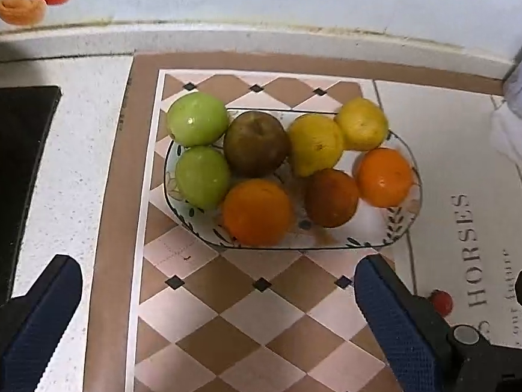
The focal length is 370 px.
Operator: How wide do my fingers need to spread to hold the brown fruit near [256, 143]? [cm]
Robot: The real-world width of the brown fruit near [256, 143] is close to 6.3 cm.
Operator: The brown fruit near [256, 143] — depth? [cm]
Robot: Measured from the camera, the brown fruit near [256, 143] is 34.7 cm away.
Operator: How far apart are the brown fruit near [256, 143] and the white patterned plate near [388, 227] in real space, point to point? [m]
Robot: A string stretched from the brown fruit near [256, 143] to the white patterned plate near [388, 227] would measure 0.168 m.
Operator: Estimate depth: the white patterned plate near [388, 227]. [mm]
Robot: From the viewpoint of this photo, the white patterned plate near [388, 227] is 353 mm away.
